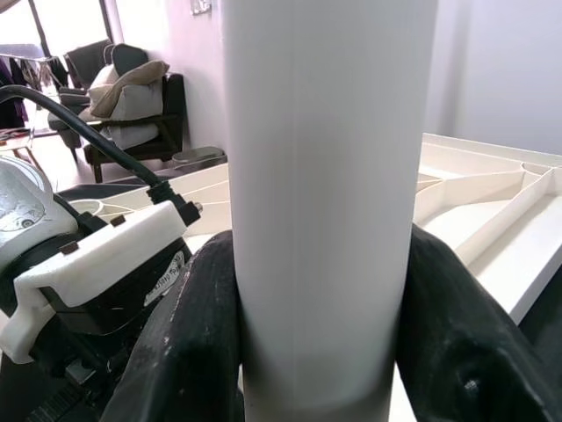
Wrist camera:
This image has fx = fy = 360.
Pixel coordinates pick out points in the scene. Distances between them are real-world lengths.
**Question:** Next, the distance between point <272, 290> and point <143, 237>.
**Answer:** 6.8 centimetres

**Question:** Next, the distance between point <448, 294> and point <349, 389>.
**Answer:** 2.5 centimetres

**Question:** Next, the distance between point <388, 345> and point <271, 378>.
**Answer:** 2.3 centimetres

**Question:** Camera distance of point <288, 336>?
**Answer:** 6.2 centimetres

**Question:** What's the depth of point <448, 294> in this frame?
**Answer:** 5.9 centimetres

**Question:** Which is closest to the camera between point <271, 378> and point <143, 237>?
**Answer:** point <271, 378>

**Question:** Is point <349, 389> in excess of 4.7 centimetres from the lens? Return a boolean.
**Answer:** true

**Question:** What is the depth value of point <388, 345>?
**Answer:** 6.6 centimetres

